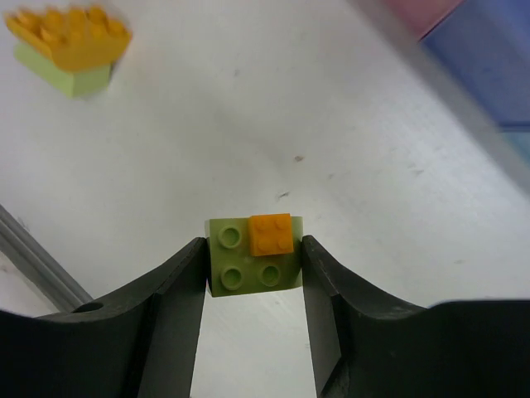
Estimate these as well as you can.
<question>From the camera's viewpoint, on which side of the yellow lego near <269, 231> is the lime green brick near <81, 83> not located: left or right?</question>
<answer>right</answer>
<question>If you packed items into a bag while scanning the picture left to right, would the lime green brick near <81, 83> go in after the yellow lego near <269, 231>?</question>
<answer>no</answer>
<question>If they were matching objects, which would take up fewer pixels in this wrist-camera shot, the lime green brick near <81, 83> or the yellow lego near <269, 231>?</question>
<answer>the lime green brick</answer>
